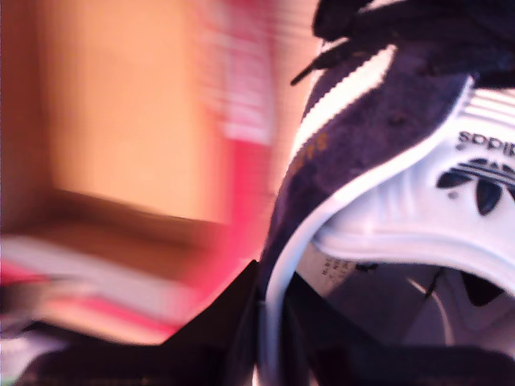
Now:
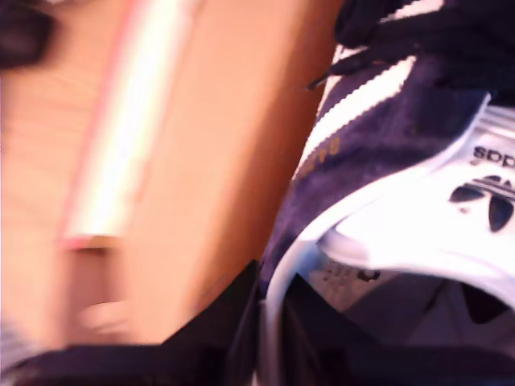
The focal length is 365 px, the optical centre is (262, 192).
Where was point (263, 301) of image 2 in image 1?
moved
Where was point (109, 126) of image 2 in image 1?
out of view
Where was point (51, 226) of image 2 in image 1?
out of view
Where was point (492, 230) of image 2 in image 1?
moved
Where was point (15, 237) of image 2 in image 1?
out of view
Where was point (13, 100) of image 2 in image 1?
out of view
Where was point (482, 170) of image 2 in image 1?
moved
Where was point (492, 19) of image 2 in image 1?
moved
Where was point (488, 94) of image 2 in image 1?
moved
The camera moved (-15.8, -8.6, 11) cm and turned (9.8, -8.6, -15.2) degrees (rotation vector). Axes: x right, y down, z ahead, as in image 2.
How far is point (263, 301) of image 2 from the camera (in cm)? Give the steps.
In image 1: it moved, so can't triangulate
Estimated depth ~ 10.4 cm
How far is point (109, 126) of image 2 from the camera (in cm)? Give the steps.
In image 1: out of view, so can't triangulate
Estimated depth ~ 32.9 cm
